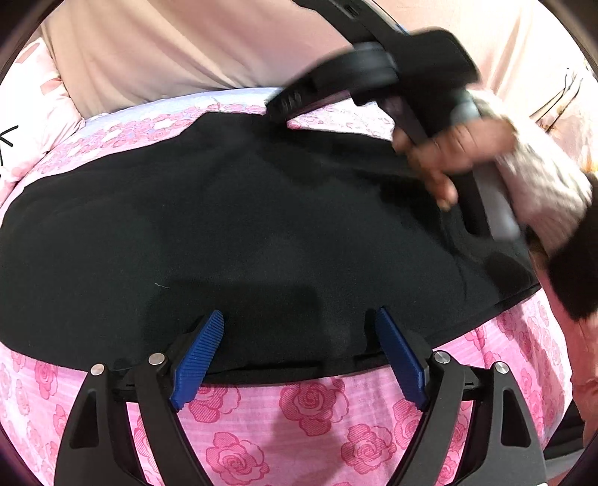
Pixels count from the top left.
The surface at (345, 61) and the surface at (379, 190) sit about 4in from each other.
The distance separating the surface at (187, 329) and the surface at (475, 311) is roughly 8in.
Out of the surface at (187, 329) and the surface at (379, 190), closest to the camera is the surface at (187, 329).
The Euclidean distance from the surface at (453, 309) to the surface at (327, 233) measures 4in.
